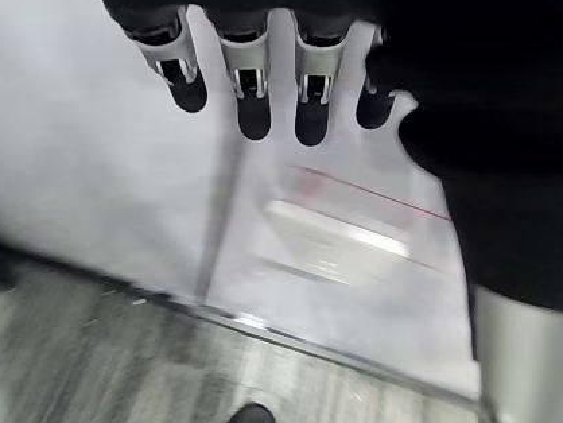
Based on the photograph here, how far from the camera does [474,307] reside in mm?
93

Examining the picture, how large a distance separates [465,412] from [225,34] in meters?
0.707

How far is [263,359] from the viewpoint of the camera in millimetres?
613

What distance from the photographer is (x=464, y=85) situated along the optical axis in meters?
0.058

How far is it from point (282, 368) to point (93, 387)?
0.824ft

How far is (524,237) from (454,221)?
0.015m

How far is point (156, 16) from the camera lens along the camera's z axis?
0.095 m

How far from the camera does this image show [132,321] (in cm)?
59.3

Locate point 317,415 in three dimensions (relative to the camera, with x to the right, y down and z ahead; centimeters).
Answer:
(5.0, 29.0, 59.7)

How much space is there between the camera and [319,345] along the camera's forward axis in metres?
0.574

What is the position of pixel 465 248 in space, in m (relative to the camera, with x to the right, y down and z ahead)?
(0.037, 0.008, 0.084)

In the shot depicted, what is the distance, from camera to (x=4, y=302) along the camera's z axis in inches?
22.26

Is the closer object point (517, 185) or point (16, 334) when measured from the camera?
point (517, 185)

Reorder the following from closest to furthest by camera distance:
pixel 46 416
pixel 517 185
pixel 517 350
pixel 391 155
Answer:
pixel 517 185 < pixel 517 350 < pixel 391 155 < pixel 46 416

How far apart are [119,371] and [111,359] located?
2.0 cm

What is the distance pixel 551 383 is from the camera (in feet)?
0.288

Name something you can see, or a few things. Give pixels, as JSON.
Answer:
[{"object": "small white plate", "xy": [318, 237]}]

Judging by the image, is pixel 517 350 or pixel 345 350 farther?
pixel 345 350
